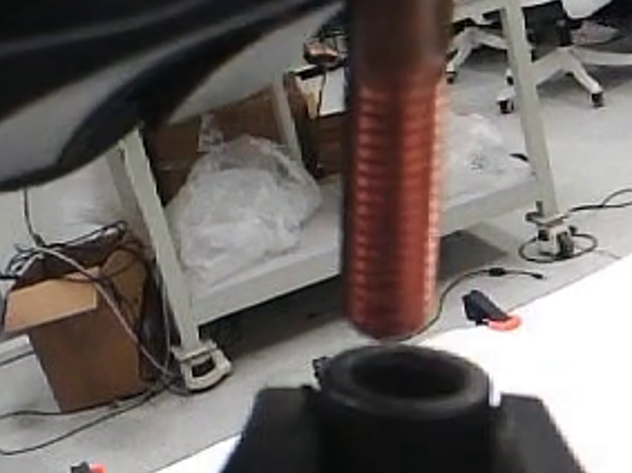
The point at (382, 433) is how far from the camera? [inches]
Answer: It's 4.2 inches away.
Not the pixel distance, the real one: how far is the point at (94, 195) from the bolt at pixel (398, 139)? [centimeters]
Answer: ~276.6 centimeters
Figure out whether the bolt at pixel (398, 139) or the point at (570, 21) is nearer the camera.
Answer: Pretty sure it's the bolt at pixel (398, 139).
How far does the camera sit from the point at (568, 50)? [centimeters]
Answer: The depth is 451.5 centimeters.
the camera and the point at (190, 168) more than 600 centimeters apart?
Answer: no
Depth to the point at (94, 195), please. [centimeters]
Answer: Roughly 280.6 centimeters.
